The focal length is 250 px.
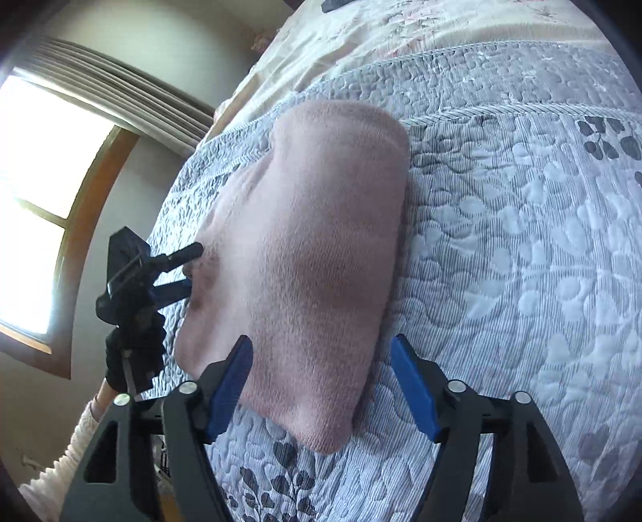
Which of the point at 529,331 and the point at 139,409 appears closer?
the point at 139,409

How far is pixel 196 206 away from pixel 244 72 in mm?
1387

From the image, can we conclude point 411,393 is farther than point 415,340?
No

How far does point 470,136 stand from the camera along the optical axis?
0.17 m

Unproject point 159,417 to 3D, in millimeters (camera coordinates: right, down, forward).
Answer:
(-57, 51, 62)

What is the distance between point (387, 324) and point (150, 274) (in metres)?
0.24

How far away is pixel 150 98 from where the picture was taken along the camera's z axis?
0.79m

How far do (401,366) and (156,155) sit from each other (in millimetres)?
1476

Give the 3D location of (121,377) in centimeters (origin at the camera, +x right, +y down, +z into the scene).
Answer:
(-24.9, 12.9, 21.0)

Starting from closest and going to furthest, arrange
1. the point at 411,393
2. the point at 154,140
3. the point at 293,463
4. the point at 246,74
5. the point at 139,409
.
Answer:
the point at 139,409, the point at 411,393, the point at 293,463, the point at 154,140, the point at 246,74

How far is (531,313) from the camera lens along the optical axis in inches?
4.05

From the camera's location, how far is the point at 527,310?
105 mm

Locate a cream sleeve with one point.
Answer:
(68, 453)

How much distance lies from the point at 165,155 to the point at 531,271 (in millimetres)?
1502

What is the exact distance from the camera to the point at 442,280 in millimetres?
157

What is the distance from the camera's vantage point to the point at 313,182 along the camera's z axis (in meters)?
0.16

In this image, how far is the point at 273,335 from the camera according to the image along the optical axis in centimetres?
16.1

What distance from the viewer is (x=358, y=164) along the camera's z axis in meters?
0.16
